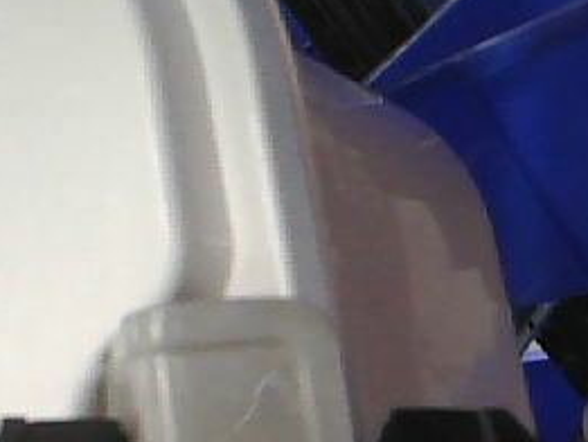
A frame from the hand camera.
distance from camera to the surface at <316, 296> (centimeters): 13
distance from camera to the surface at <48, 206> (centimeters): 14
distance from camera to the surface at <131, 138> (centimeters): 14
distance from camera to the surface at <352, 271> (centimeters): 18
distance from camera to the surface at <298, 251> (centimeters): 13
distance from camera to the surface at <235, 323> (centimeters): 11
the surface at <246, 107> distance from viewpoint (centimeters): 14
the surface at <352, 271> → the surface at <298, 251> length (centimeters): 6
